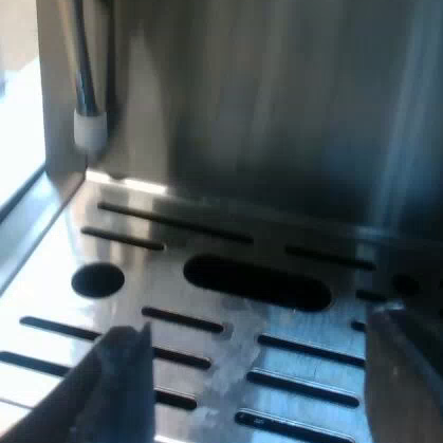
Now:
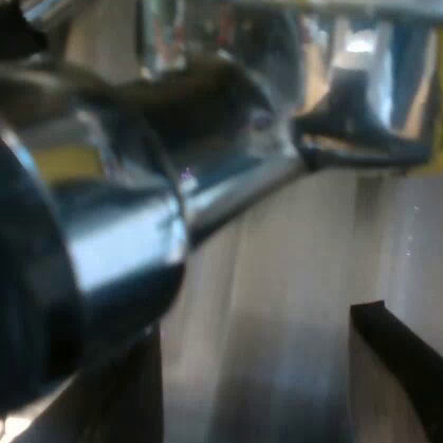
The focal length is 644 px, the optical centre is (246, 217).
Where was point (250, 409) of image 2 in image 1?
[249, 163]
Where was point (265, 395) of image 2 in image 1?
[261, 152]
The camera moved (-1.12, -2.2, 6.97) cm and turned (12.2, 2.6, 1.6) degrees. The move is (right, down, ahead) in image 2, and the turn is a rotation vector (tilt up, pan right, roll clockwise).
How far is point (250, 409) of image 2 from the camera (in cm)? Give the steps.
In image 1: (249, 163)
Lens distortion: small
Corrected for the turn = (249, 163) rotated by (-12.2, -2.6, -1.6) degrees = (220, 301)
Disparity in y = 301 - 409 = -108 px
Pixels from centre = 301 - 217 = 84 px
Depth = (focal length * move down - pixels from centre * move ahead) / disparity = (644 * (-2.2) - 84 * 6.97) / (-108) = (-1416.8 - 585.48) / (-108) = -2002.28 / (-108) = 18.5 cm
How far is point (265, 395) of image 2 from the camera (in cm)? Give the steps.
In image 1: (261, 152)
Lens distortion: small
Corrected for the turn = (261, 152) rotated by (-12.2, -2.6, -1.6) degrees = (232, 290)
Disparity in y = 290 - 395 = -105 px
Pixels from centre = 290 - 217 = 73 px
Depth = (focal length * move down - pixels from centre * move ahead) / disparity = (644 * (-2.2) - 73 * 6.97) / (-105) = (-1416.8 - 508.81) / (-105) = -1925.61 / (-105) = 18.3 cm
